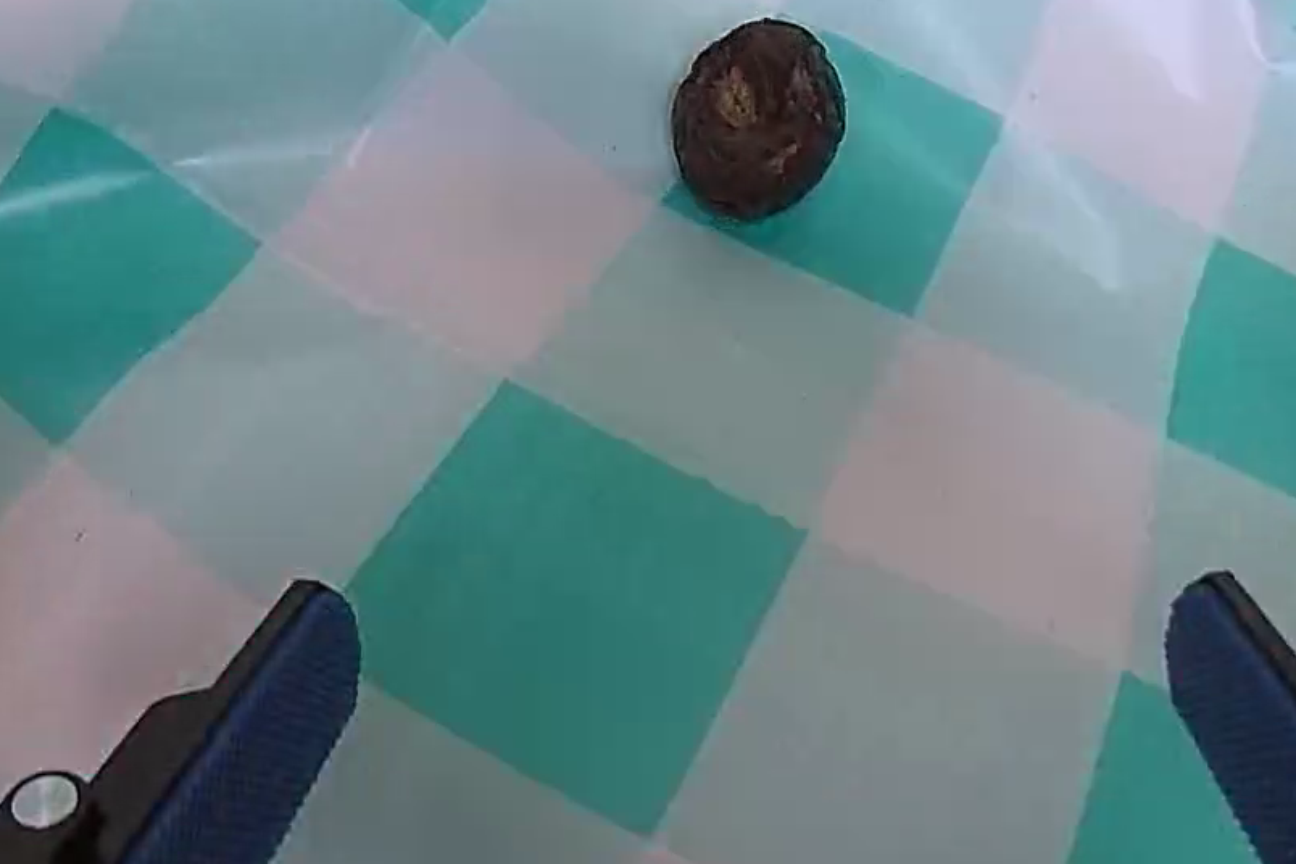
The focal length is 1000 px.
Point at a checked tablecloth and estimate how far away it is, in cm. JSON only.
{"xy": [124, 253], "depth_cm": 15.9}
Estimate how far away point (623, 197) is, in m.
0.200
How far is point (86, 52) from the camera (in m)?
0.147
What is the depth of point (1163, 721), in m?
0.145
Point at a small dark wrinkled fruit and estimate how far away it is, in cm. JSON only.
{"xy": [761, 123], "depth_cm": 19.3}
